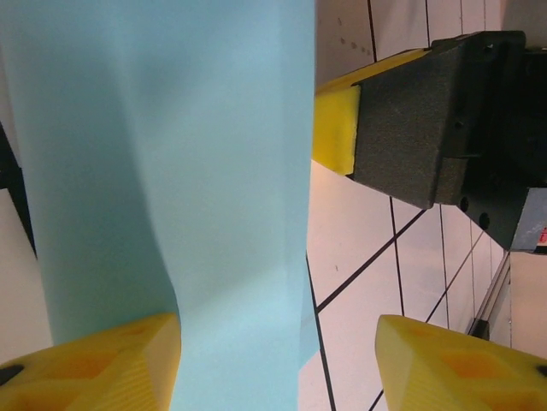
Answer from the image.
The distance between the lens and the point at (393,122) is 0.120 m.
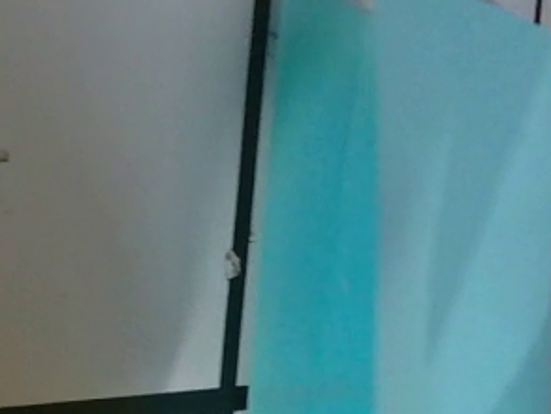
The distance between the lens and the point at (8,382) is 0.087 m.
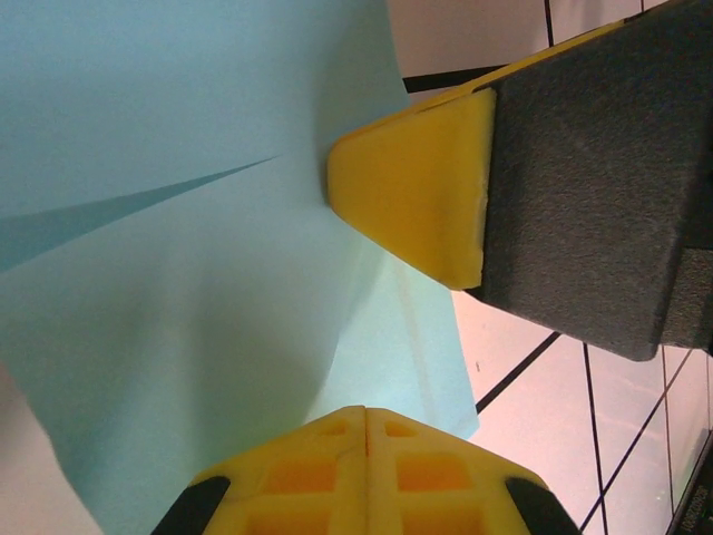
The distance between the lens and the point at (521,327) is 0.157 m.
